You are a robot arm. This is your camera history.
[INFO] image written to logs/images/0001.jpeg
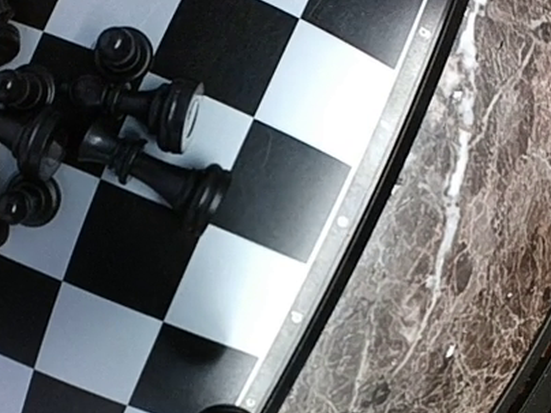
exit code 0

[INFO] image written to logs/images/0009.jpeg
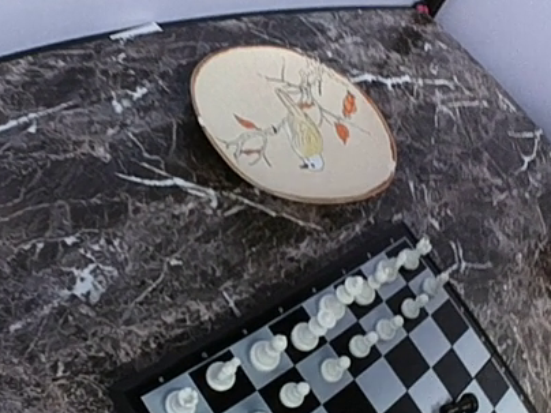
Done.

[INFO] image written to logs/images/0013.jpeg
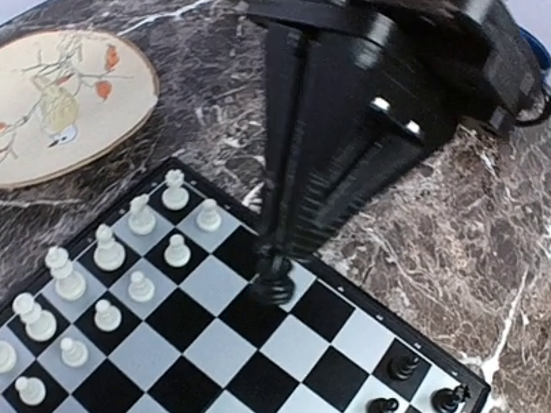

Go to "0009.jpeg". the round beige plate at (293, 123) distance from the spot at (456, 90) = 12.8 inches
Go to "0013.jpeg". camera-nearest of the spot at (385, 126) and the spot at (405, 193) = The spot at (385, 126)
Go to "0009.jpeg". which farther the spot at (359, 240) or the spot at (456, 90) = The spot at (456, 90)
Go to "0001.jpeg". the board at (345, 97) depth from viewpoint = 5.1 inches
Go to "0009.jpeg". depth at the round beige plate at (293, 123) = 17.1 inches
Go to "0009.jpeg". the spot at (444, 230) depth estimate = 17.5 inches
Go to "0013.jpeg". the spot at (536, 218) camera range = 15.5 inches
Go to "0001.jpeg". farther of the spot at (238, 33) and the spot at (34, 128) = The spot at (238, 33)
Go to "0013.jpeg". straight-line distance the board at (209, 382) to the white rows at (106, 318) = 2.8 inches
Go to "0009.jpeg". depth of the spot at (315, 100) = 18.6 inches
